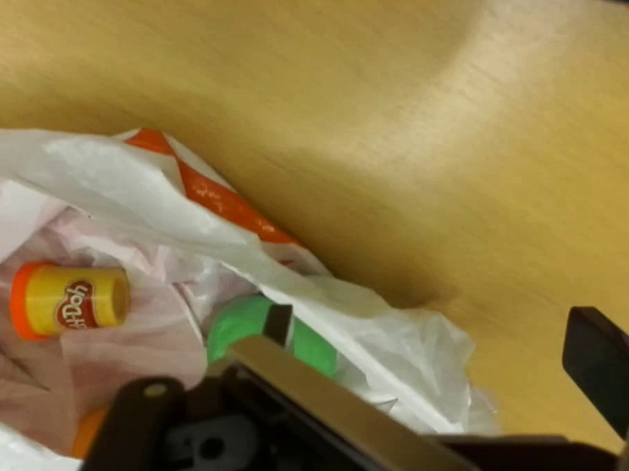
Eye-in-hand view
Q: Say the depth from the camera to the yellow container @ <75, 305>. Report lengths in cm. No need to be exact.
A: 31 centimeters
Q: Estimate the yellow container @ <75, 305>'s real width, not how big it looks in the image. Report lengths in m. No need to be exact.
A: 0.04 meters
